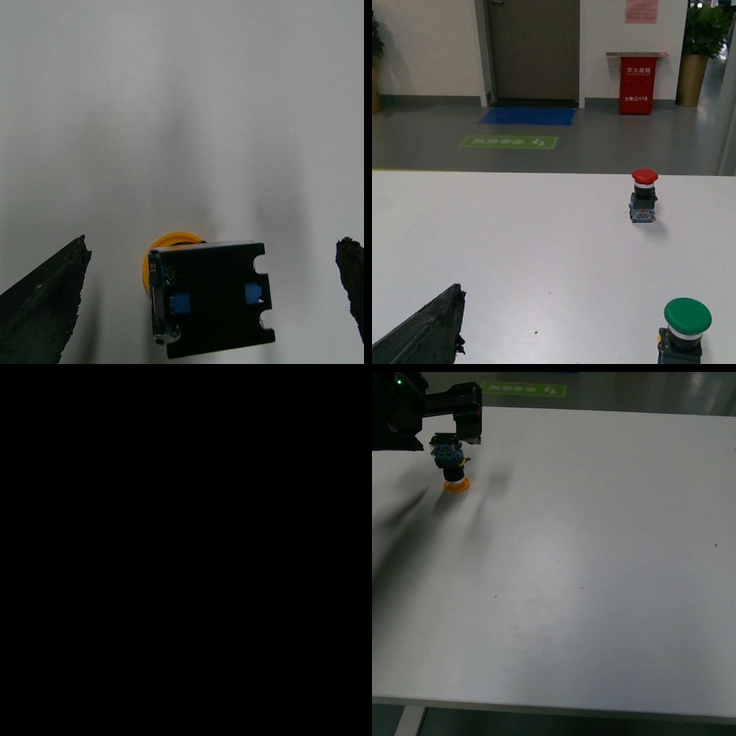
What is the full left/right, up/down, forward/back move of the jaws toward the green-capped button @ (685, 343)? In millimetres, please.
Answer: 76 mm to the right, 165 mm down and 125 mm forward
Is the red button @ (643, 196) less than 770 mm away from the gripper tips or not? Answer yes or no.
Answer: yes
